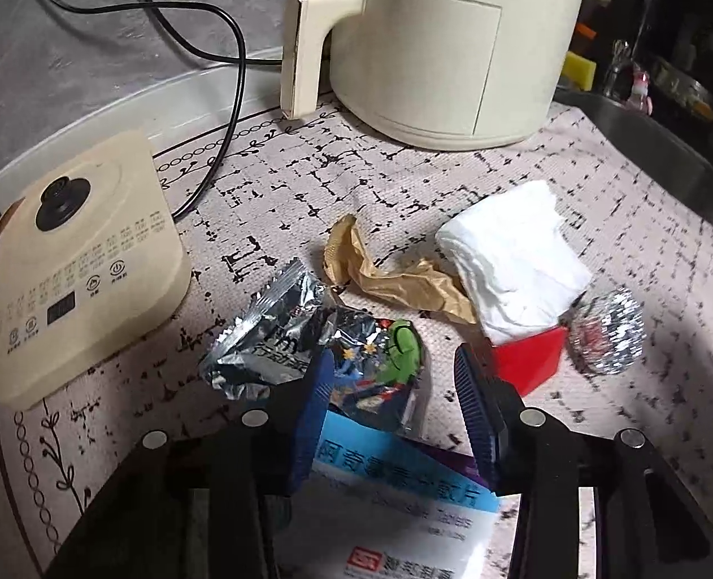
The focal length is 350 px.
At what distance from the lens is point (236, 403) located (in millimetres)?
149

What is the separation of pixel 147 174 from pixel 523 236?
0.25 metres

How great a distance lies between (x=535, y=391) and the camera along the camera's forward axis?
0.513 ft

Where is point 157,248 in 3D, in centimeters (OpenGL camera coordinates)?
(-11.1, 2.1, -16.9)

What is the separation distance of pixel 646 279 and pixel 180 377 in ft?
1.05

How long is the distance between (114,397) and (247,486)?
142 millimetres

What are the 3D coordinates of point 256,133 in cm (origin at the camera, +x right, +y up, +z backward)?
(-9.6, 14.2, -29.0)

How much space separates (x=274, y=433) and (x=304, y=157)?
237 mm

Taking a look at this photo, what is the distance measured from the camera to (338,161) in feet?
0.85

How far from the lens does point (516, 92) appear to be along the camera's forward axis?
0.23 metres

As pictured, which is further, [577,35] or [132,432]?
[577,35]

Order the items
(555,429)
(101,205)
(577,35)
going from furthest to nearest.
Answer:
(577,35) → (101,205) → (555,429)

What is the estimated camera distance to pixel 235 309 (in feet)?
0.60

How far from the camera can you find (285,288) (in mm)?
157

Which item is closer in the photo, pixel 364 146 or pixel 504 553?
pixel 504 553

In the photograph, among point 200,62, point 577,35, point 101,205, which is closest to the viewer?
point 101,205

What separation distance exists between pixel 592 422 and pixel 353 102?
0.996 feet

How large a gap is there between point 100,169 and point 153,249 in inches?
5.24

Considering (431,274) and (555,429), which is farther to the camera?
(431,274)

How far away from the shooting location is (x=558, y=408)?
15.0cm

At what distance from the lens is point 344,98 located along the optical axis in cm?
29.3

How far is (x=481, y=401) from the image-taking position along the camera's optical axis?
3.34 inches

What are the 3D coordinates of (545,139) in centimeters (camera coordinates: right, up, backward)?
(19.7, 15.7, -30.2)
